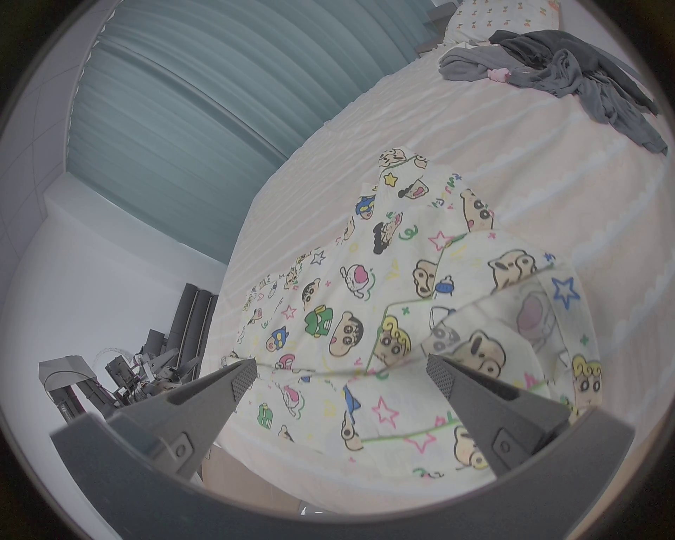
**Given pixel (401, 180) and pixel (314, 205), return the one farther from the camera.**
pixel (314, 205)

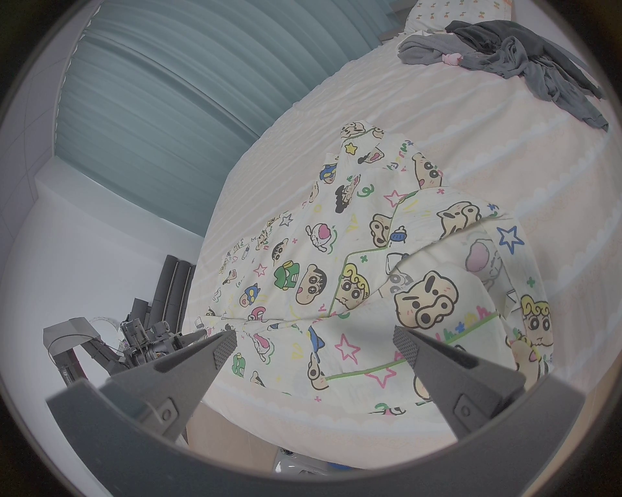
**Given pixel (399, 243) and pixel (407, 129), return the one farther from the camera.**
pixel (407, 129)

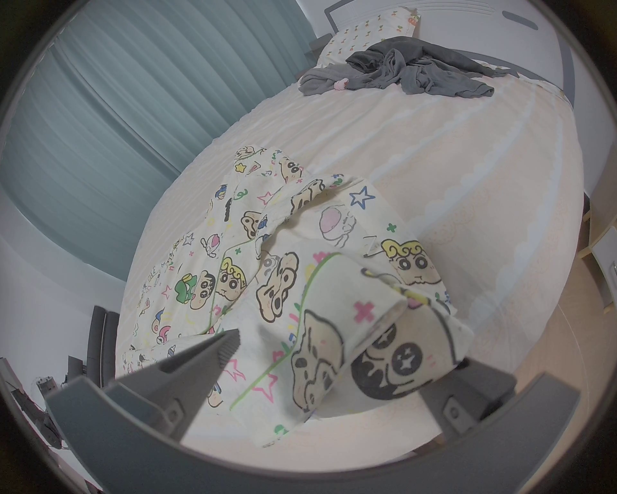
**Given pixel (359, 184) and pixel (419, 217), return the one farther from the camera.**
pixel (359, 184)

